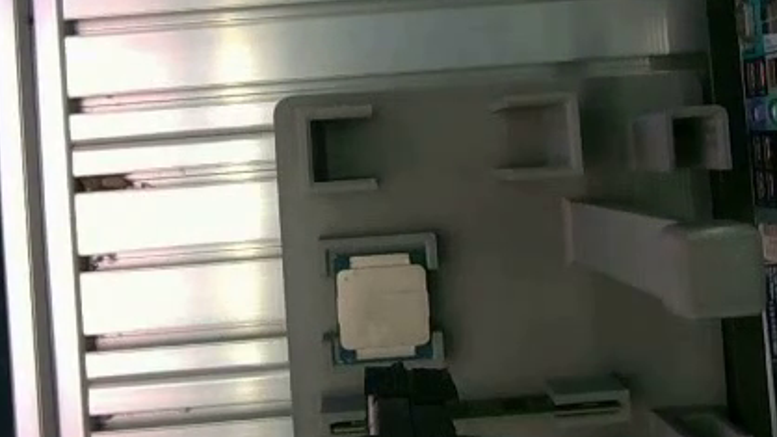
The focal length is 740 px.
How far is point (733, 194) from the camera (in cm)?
36.3
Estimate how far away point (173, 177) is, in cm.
37.1
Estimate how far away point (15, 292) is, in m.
0.362
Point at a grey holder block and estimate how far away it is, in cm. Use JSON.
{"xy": [701, 266], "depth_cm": 22.9}
